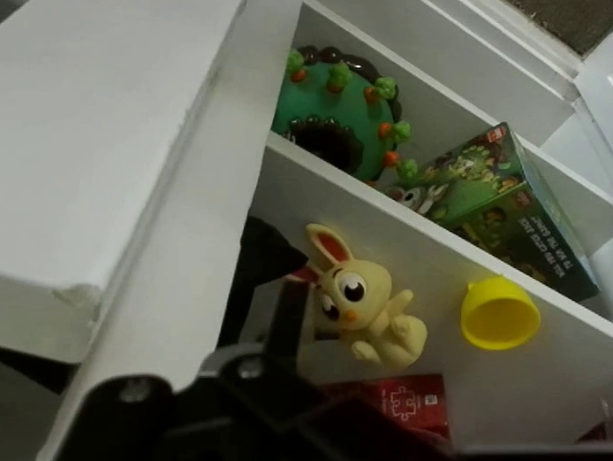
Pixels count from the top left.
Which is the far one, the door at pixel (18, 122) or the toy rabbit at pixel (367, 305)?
The toy rabbit.
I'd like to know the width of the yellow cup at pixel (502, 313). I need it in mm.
60 millimetres.
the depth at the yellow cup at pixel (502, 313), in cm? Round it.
50 centimetres.
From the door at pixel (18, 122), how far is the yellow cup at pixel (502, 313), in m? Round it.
0.40 metres.
